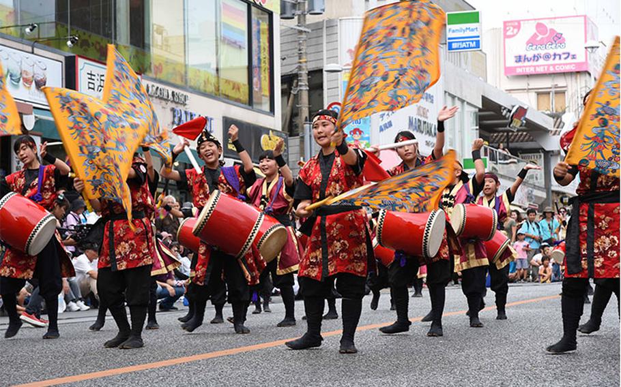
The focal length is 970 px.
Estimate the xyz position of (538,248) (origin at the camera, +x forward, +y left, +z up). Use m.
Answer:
(20.67, -4.86, -1.17)

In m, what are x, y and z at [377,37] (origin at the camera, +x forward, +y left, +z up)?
(5.74, -0.39, 0.93)

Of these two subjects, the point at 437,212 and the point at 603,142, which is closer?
the point at 603,142

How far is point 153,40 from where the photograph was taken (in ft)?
64.8

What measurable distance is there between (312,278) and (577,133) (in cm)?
194

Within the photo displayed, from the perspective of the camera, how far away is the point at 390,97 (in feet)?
18.5

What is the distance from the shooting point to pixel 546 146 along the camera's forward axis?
5000 centimetres

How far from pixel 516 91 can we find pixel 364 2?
40.3m

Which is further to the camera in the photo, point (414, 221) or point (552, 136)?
point (552, 136)

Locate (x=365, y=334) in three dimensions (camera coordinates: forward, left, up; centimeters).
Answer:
(741, -42, -108)

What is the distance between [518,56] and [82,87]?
58.6 metres

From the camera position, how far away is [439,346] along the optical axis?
6.47 metres

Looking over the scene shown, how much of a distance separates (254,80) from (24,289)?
13672mm

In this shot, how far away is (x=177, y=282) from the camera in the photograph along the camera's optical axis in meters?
12.4

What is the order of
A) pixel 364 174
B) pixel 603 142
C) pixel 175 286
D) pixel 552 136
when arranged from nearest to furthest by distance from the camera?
pixel 603 142 < pixel 364 174 < pixel 175 286 < pixel 552 136

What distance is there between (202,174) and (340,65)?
23.4 metres

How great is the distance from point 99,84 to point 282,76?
15.2 metres

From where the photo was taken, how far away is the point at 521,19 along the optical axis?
7225 centimetres

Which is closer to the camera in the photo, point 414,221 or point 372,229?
point 414,221

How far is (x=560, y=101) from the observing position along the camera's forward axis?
68250 millimetres

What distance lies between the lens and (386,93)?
5.65m

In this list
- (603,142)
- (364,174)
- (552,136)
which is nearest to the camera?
(603,142)

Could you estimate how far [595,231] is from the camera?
18.8 feet
